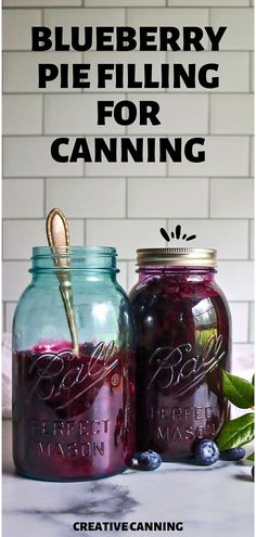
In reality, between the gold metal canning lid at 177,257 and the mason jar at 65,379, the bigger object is the mason jar.
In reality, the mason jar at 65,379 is 4 inches wide.
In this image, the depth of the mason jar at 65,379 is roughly 31 inches.
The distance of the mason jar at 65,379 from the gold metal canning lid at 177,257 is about 5 inches.
